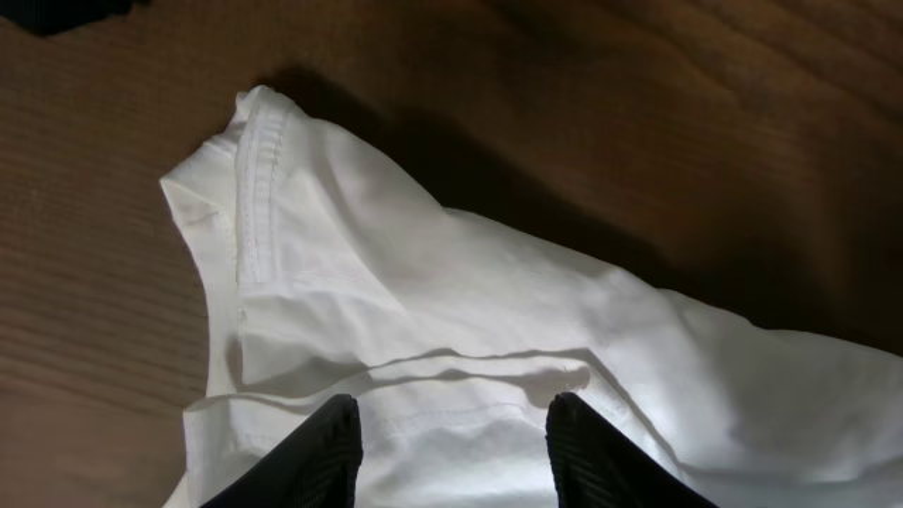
the white fabric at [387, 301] sideways correction: Left 2 cm.
axial distance tip to the white fabric: 7 cm.
